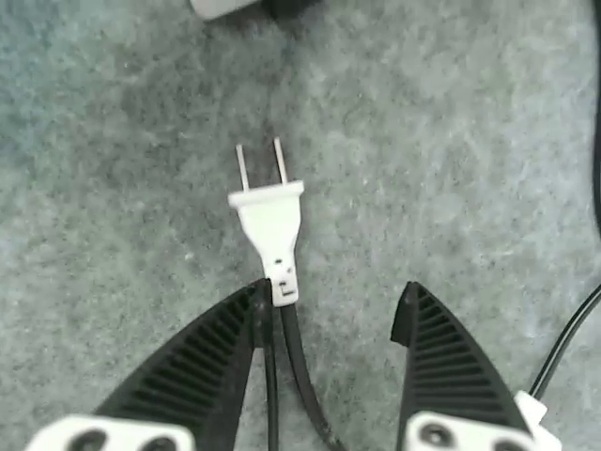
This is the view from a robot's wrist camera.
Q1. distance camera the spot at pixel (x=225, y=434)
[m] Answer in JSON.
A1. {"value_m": 0.090}

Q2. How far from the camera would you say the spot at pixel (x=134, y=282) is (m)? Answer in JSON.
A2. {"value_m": 0.144}

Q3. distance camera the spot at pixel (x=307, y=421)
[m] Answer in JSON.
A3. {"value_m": 0.160}

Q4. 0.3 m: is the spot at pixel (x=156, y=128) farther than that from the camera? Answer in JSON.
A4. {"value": false}

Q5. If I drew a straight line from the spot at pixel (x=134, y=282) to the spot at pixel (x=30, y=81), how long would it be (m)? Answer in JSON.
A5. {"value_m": 0.070}

